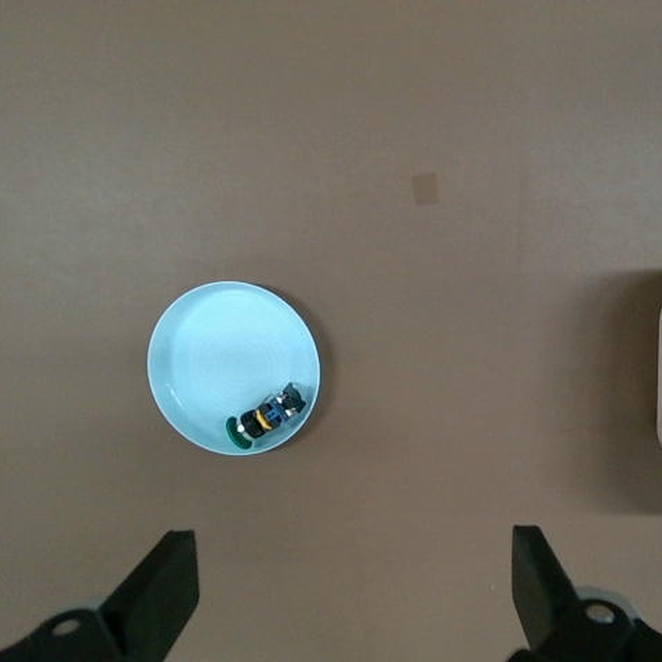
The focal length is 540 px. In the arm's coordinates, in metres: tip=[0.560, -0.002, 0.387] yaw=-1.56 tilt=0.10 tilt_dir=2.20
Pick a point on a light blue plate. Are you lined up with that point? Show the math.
Light blue plate: pixel (207, 357)
Where the gripper would land: (414, 340)
Offset right in the picture ≈ -0.221 m
Offset up in the picture ≈ -0.017 m
Picture right, in the arm's axes = (cos(yaw), sin(yaw)) = (cos(-1.56), sin(-1.56)) = (0.011, -1.000)
Picture up, in the arm's axes = (-sin(yaw), cos(yaw)) = (1.000, 0.011)
Move = offset right × picture right + offset up × picture up = -0.221 × (0.011, -1.000) + (-0.017) × (1.000, 0.011) = (-0.019, 0.221) m
New position = tip + move = (0.560, -0.002) + (-0.019, 0.221) = (0.541, 0.219) m
Distance to move = √((-0.019)² + 0.221²) = 0.222 m
Lined up (within 0.02 m)? 0.222 ≥ 0.02, so no
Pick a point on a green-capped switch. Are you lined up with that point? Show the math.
Green-capped switch: pixel (266, 414)
Where the gripper would land: (414, 340)
Offset right in the picture ≈ -0.149 m
Offset up in the picture ≈ -0.068 m
Picture right, in the arm's axes = (cos(yaw), sin(yaw)) = (cos(-1.56), sin(-1.56)) = (0.011, -1.000)
Picture up, in the arm's axes = (-sin(yaw), cos(yaw)) = (1.000, 0.011)
Move = offset right × picture right + offset up × picture up = -0.149 × (0.011, -1.000) + (-0.068) × (1.000, 0.011) = (-0.070, 0.148) m
New position = tip + move = (0.560, -0.002) + (-0.070, 0.148) = (0.490, 0.146) m
Distance to move = √((-0.070)² + 0.148²) = 0.164 m
Lined up (within 0.02 m)? 0.164 ≥ 0.02, so no
